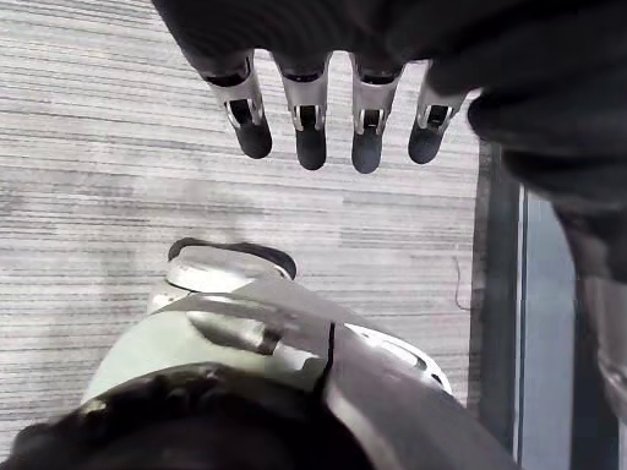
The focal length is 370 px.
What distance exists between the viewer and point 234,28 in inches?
3.25

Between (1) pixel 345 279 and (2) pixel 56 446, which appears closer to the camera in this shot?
(2) pixel 56 446

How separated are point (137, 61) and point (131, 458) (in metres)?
0.574

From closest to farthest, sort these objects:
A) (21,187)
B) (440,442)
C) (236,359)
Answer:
(440,442) → (236,359) → (21,187)

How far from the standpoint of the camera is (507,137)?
2.64 inches

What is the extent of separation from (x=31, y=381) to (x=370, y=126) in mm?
591

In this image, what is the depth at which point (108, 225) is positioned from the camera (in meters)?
0.543

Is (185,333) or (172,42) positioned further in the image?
(172,42)

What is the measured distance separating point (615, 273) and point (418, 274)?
56.1 cm

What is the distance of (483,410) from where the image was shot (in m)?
0.617

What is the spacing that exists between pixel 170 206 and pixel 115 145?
10.5 centimetres

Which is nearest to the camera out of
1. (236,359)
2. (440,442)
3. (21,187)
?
(440,442)

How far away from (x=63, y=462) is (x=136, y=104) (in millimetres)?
544

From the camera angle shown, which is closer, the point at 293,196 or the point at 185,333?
the point at 185,333

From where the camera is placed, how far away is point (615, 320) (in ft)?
0.251

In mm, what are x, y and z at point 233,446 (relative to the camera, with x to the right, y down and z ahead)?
(-21, 55, 97)

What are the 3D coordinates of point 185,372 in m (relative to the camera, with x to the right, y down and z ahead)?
(-0.039, 0.043, 0.118)

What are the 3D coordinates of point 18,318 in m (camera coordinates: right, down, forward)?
(-0.381, 0.111, 0.525)

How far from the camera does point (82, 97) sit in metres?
0.540

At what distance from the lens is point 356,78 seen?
13.4 cm

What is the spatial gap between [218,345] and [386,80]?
0.107 m

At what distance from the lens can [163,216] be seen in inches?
21.85

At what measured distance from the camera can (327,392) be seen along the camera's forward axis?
10.3 cm
